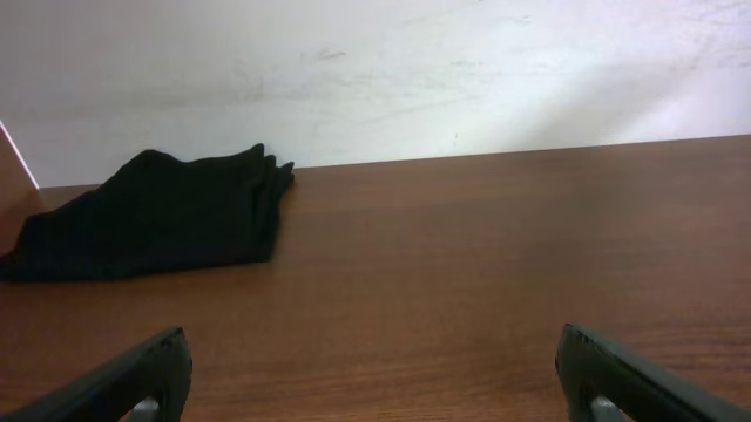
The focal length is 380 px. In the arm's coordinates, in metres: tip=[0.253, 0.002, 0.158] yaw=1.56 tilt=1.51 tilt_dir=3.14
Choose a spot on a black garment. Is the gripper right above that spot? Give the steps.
Black garment: at (178, 216)
Spot straight below the gripper: below the image
Offset right in the image ≈ -0.256 m
Offset up in the image ≈ 0.338 m
Image right, in the arm's axes = (cos(yaw), sin(yaw)) = (cos(1.56), sin(1.56)) = (0.011, 1.000)
Image up, in the arm's axes = (-sin(yaw), cos(yaw)) = (-1.000, 0.011)
Move = offset right × image right + offset up × image up = -0.256 × (0.011, 1.000) + 0.338 × (-1.000, 0.011) = (-0.341, -0.252) m
Goal = tip + move = (0.253, 0.002) + (-0.341, -0.252) = (-0.088, -0.250) m
Distance to move = √((-0.341)² + (-0.252)²) = 0.424 m
Lined up (within 0.02 m)? 0.424 ≥ 0.02, so no
